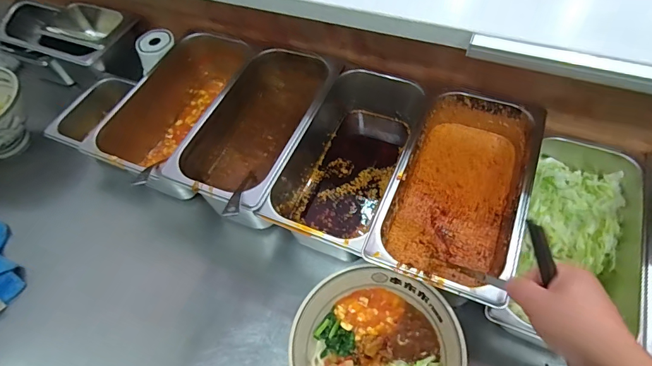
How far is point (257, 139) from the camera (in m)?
0.62
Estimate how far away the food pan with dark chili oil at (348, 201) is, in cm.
66.0
